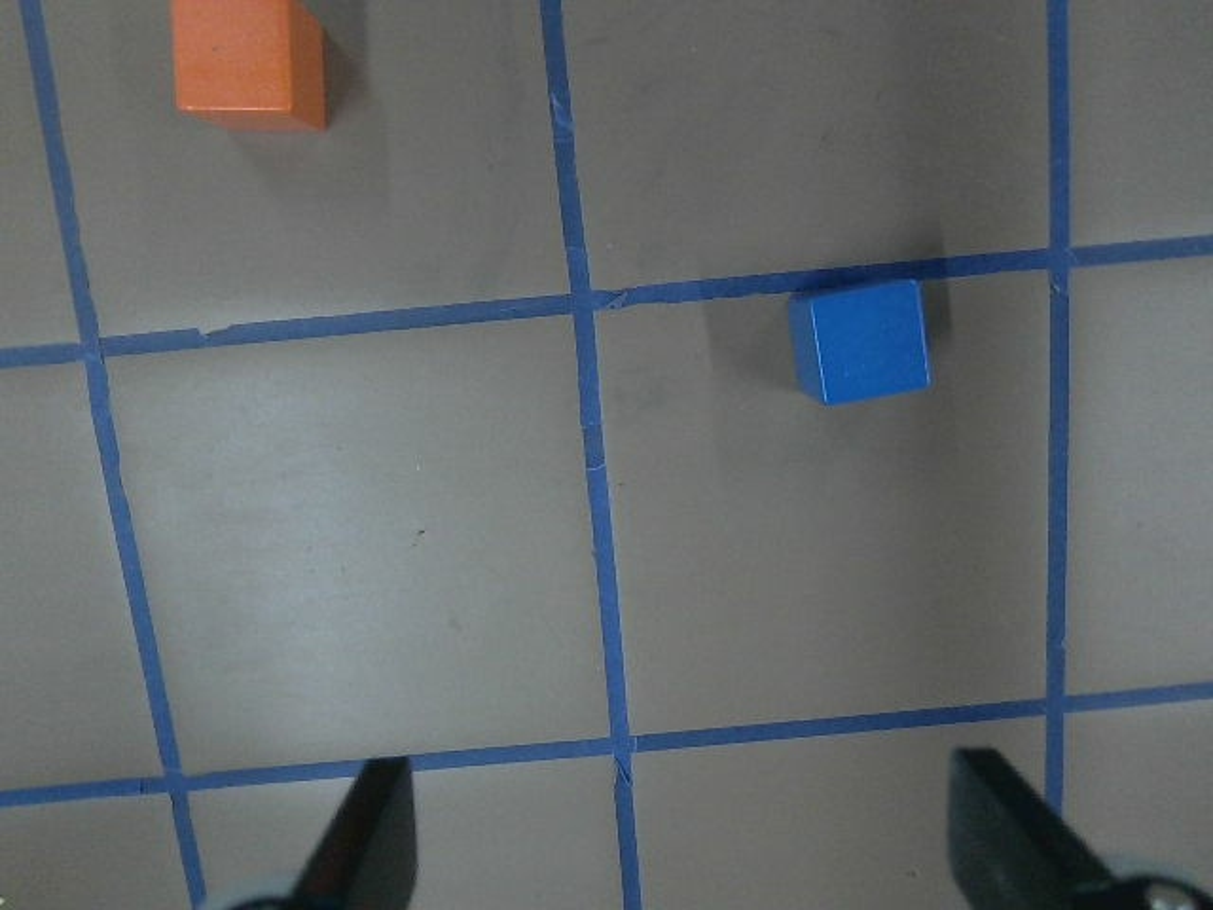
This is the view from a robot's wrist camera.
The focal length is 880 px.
To pick up the blue block, how wide is it across? Answer: ~5.8 cm
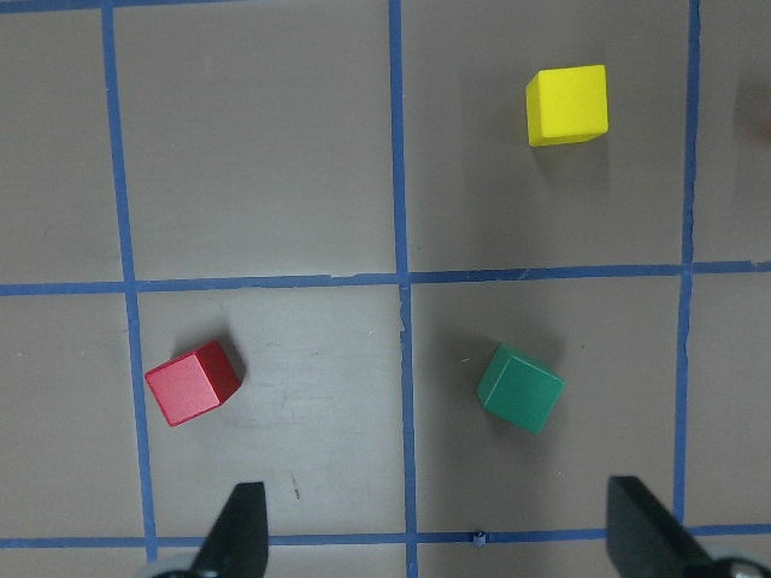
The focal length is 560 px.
To pick up the red block, how wide is it across? Answer: ~6.6 cm
